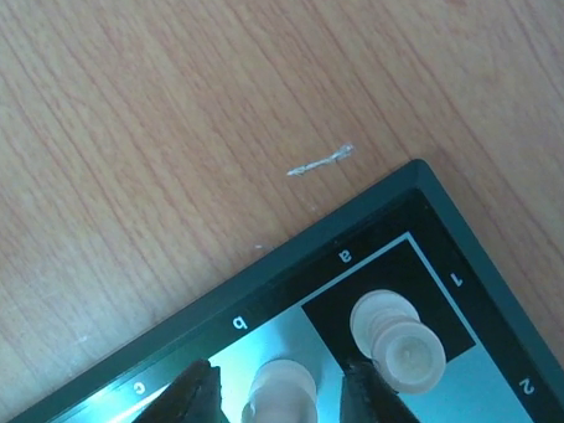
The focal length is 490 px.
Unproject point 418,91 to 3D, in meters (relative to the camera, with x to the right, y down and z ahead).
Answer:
(0.038, -0.034, 0.136)

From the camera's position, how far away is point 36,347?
0.475 ft

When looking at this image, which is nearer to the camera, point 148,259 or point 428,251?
point 428,251

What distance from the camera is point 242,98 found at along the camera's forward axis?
5.51 inches

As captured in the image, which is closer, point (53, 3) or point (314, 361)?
point (314, 361)

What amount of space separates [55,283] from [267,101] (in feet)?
0.272

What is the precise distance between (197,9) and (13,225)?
8.5 cm

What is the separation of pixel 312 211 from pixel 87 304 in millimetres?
72

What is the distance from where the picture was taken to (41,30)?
0.144 m

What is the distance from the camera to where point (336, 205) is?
5.43 inches

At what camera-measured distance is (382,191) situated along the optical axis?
0.122 m

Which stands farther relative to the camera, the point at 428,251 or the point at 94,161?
the point at 94,161

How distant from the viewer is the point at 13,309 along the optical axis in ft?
0.476

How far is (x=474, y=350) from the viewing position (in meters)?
0.119

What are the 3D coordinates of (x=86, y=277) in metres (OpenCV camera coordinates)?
(-0.058, 0.020, 0.143)

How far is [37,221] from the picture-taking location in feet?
0.474

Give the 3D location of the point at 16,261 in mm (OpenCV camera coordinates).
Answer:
(-80, 15, 145)

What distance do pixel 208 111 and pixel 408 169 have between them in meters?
0.059

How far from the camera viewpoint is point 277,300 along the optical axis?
12.2cm

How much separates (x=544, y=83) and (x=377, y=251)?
0.222 ft

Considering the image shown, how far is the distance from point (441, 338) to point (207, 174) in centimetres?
7.7
